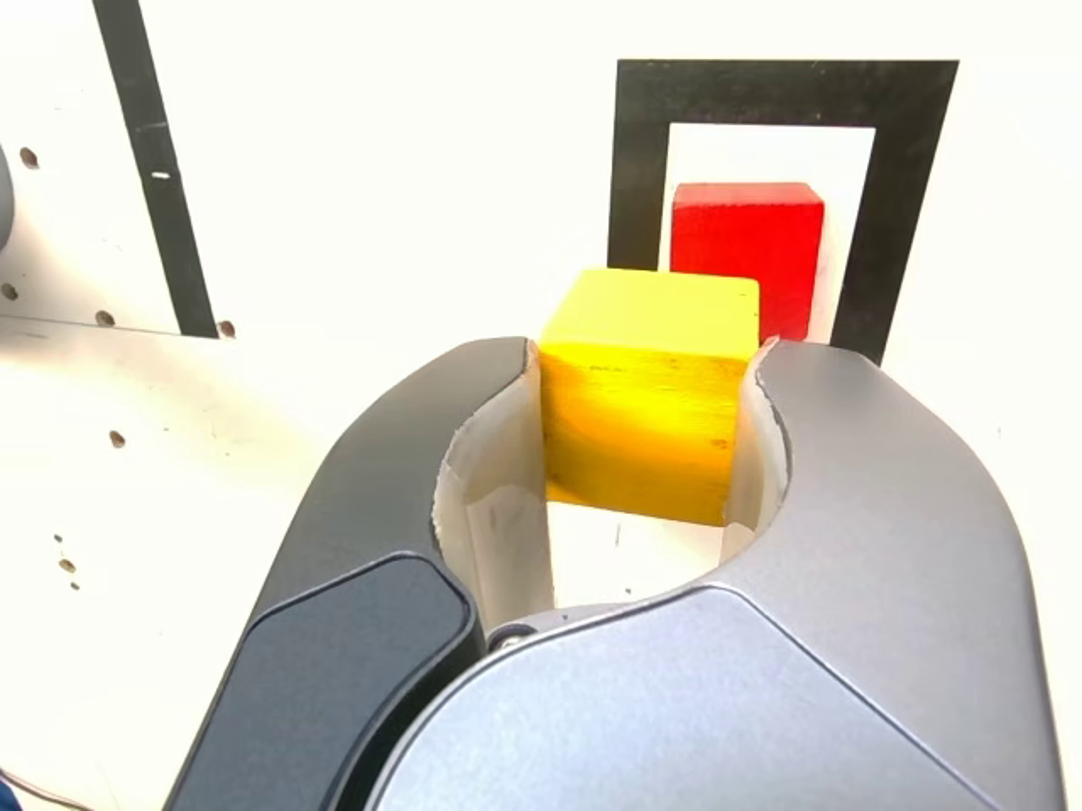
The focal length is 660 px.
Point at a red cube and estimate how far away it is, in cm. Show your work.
Position in the image: (756, 232)
Endpoints: (672, 256), (815, 262)
Apparent span = sqrt((815 - 672)^2 + (262 - 256)^2) = 143 px
Real span ≈ 3.9 cm
Depth = focal length * real span / apparent span = 660 * 3.9 / 143 = 18.0 cm
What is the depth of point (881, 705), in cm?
5.2
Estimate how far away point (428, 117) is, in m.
0.228
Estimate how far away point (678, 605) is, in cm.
6.1
